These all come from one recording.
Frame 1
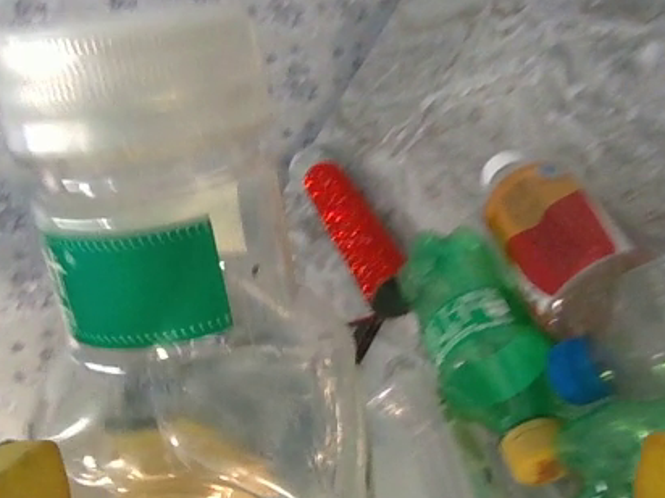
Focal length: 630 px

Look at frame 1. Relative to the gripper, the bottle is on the right.
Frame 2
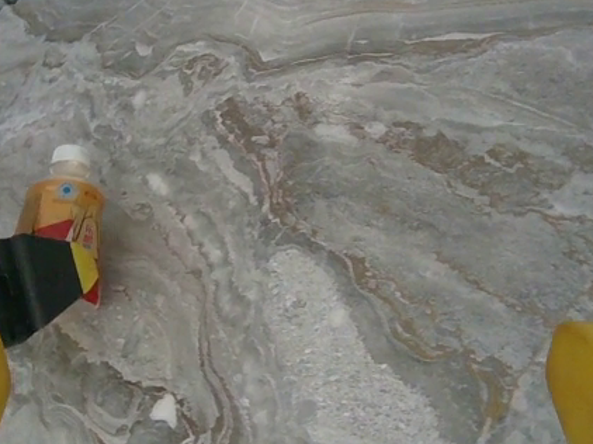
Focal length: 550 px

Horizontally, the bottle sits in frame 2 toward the left.
